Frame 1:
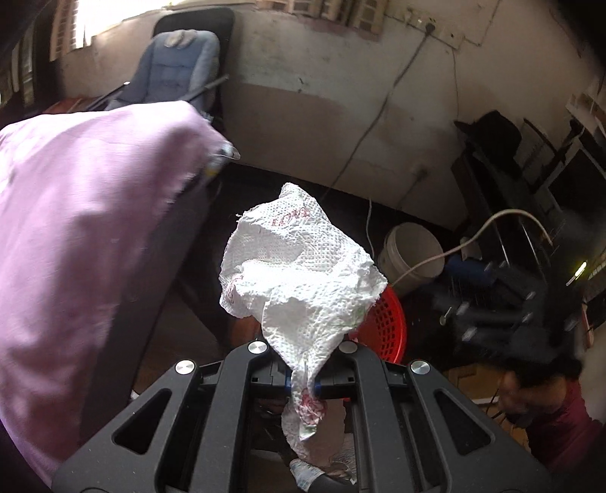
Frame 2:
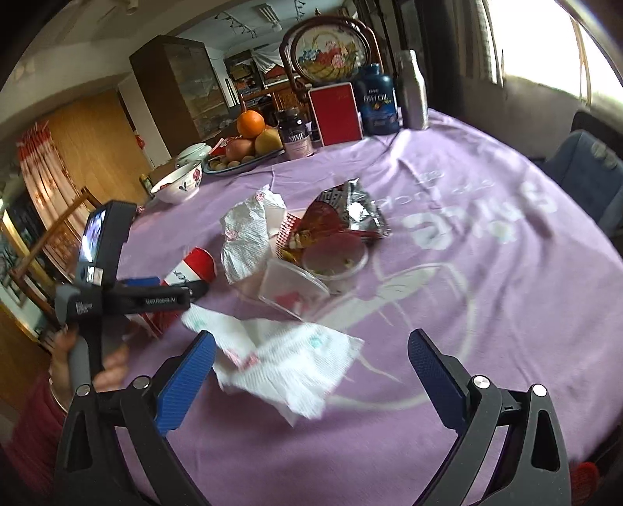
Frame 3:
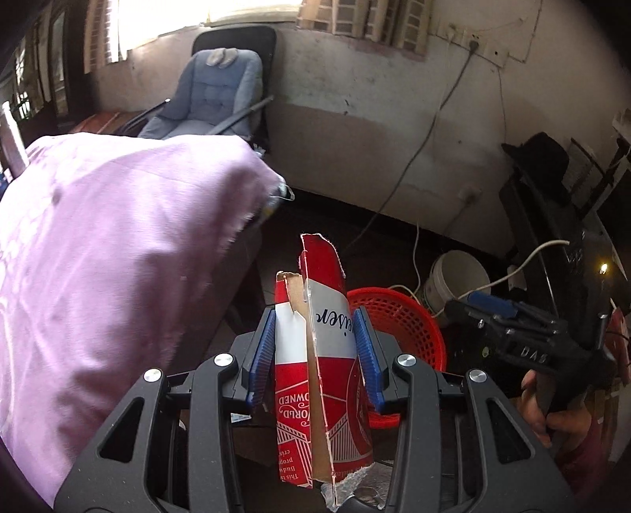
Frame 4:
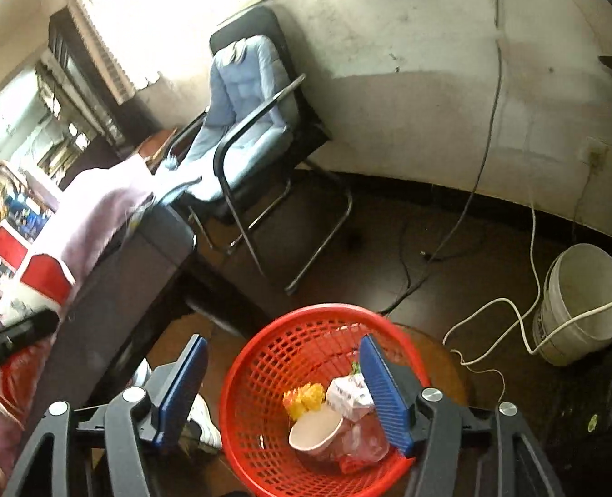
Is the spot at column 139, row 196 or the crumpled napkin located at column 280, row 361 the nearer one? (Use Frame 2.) The crumpled napkin located at column 280, row 361.
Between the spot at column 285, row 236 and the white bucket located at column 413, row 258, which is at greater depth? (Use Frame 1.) The white bucket located at column 413, row 258.
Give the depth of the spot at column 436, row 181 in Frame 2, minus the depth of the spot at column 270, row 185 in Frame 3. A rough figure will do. 8 cm.
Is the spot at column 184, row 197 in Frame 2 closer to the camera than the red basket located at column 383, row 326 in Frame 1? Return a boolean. False
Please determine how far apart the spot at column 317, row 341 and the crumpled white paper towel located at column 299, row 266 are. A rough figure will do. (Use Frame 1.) Roughly 3 cm.
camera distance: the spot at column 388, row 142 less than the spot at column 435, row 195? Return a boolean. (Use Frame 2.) False
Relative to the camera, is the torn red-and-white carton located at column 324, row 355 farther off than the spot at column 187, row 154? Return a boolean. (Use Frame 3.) False
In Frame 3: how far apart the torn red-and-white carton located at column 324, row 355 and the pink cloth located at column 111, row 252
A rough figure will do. Roughly 15 cm.
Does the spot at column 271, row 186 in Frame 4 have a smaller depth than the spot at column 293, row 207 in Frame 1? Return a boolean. False
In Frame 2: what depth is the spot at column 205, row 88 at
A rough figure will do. Roughly 214 cm.
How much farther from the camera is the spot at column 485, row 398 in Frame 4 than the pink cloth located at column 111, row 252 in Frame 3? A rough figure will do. 43 cm.
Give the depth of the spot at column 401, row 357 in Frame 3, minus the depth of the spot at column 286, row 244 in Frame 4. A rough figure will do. -112 cm.
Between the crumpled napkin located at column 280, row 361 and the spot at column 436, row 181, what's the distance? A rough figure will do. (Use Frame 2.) Roughly 31 cm.
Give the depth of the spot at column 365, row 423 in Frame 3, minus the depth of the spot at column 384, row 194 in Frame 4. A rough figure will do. -105 cm.
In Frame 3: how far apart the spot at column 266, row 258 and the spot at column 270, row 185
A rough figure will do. Roughly 86 cm.
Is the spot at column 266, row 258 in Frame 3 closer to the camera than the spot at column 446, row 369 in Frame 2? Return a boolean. False
